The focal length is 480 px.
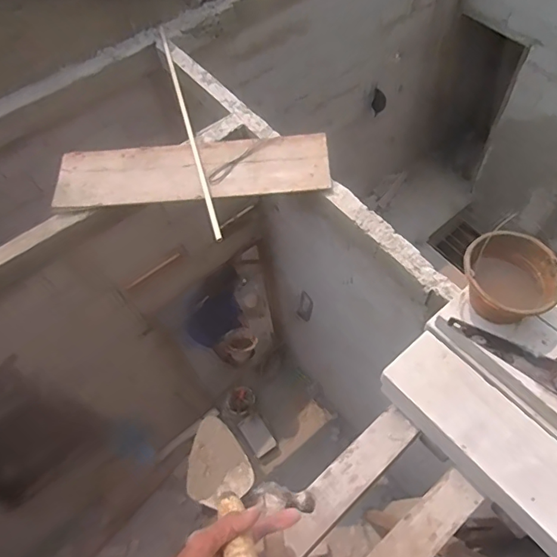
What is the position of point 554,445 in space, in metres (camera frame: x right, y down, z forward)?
(0.725, 0.432, 1.261)

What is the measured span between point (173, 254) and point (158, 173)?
0.755m

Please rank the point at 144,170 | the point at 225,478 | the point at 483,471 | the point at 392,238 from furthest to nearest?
the point at 144,170
the point at 392,238
the point at 483,471
the point at 225,478

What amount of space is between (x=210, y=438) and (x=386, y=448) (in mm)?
943

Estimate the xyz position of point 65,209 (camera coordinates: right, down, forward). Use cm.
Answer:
(-92.9, -30.9, 212.0)

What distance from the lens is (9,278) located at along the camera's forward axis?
2.162m

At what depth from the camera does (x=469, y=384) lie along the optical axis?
137.8 centimetres

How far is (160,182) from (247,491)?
1739 millimetres

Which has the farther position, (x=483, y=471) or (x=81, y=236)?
(x=81, y=236)

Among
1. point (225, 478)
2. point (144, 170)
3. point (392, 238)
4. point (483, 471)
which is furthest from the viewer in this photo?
point (144, 170)

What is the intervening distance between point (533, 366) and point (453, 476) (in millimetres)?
397

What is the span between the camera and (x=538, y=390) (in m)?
1.287

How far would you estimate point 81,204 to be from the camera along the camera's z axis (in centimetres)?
213.8

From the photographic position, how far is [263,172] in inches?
85.35

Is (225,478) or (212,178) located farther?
(212,178)

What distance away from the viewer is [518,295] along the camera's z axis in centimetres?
135.3

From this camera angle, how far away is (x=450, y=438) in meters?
1.318

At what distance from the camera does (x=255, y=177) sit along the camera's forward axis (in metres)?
2.174

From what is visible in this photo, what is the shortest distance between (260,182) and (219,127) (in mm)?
511

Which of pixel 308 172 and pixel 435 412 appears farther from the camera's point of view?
pixel 308 172

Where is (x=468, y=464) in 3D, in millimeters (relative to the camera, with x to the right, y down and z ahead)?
(521, 504, 1329)

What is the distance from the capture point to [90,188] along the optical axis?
2181 mm

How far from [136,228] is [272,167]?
0.800m
